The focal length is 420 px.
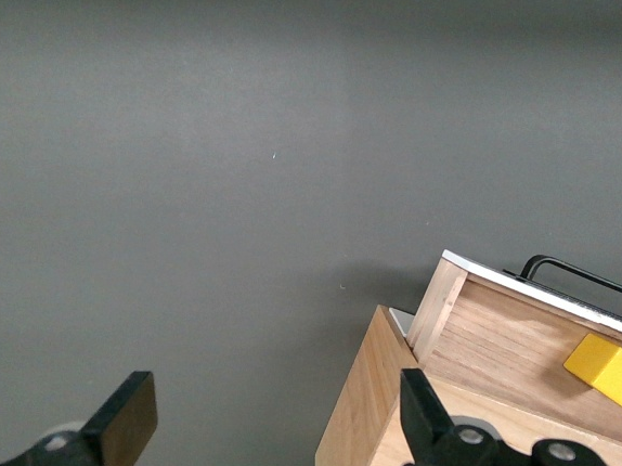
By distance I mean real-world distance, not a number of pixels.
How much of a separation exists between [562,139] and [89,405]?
0.775 m

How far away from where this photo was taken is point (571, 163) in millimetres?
565

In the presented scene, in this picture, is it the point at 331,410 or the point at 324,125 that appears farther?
the point at 331,410

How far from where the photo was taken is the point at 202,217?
0.578 meters

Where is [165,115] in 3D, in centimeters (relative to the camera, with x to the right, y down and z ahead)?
(-19.5, -15.7, 55.8)

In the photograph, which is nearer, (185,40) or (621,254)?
(185,40)

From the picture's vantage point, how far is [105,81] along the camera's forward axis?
0.553 metres

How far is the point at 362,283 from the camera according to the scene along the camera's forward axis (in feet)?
1.938

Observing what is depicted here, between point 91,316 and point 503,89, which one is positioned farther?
point 91,316

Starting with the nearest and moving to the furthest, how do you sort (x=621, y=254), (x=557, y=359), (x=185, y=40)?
(x=557, y=359), (x=185, y=40), (x=621, y=254)

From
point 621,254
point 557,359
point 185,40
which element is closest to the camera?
point 557,359

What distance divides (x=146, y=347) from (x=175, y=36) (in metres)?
0.432

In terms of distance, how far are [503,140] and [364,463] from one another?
0.433 metres

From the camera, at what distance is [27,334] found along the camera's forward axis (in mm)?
604

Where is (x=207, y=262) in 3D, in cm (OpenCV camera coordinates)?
(-14.5, 4.2, 58.7)

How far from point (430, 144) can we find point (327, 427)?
43.1 cm

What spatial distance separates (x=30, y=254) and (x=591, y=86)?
0.796 metres

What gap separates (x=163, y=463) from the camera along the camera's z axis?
633mm

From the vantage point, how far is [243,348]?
605mm

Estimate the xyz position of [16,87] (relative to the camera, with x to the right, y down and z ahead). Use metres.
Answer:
(-0.394, -0.195, 0.554)

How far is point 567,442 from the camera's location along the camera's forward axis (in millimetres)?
99

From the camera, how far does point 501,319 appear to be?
0.467 m

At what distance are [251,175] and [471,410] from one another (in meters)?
0.381
